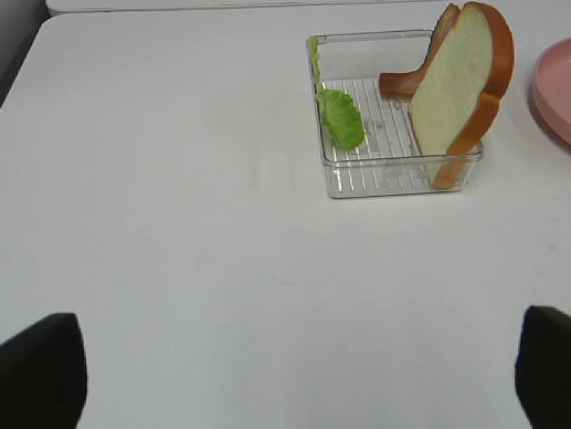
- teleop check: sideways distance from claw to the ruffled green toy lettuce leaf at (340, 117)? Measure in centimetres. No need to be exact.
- Close to 4 cm right.
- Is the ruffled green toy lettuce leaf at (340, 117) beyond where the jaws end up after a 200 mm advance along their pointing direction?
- Yes.
